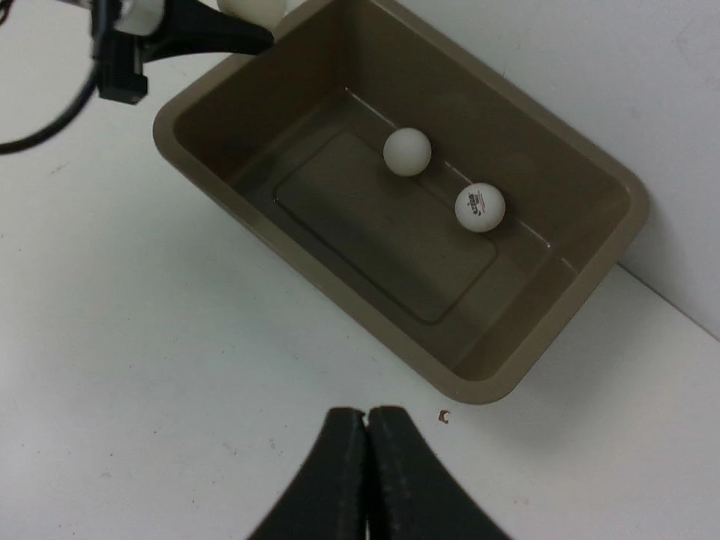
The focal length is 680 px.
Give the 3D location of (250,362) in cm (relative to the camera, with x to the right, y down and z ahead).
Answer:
(-8.1, 6.9, 50.1)

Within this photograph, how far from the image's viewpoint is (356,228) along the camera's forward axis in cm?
56.3

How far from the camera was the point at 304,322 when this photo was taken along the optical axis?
52.2cm

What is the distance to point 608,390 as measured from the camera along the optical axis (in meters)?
0.536

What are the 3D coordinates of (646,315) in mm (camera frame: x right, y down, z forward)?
(237, 38, 572)

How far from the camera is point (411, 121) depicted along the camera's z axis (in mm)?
605

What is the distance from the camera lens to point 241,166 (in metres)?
0.570

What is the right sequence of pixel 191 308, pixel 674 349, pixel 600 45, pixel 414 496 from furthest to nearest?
1. pixel 674 349
2. pixel 191 308
3. pixel 600 45
4. pixel 414 496

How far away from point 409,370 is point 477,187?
0.161 m

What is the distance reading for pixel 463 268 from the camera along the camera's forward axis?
56.1 centimetres

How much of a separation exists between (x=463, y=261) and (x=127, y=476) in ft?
0.995

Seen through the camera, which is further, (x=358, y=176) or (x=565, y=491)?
(x=358, y=176)

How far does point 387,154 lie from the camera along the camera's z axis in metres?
0.575

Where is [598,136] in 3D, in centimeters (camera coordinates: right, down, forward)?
(17.9, -10.0, 51.9)

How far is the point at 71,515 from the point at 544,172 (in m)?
0.423

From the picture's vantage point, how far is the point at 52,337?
1.596 ft

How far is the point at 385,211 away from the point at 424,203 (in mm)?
36

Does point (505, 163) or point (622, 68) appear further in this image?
point (505, 163)

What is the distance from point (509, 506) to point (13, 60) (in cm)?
54.8

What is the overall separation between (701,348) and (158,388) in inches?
17.02

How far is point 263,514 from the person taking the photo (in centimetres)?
45.6

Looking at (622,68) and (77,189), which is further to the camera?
(77,189)

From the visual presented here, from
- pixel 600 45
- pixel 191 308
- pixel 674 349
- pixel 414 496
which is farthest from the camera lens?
pixel 674 349
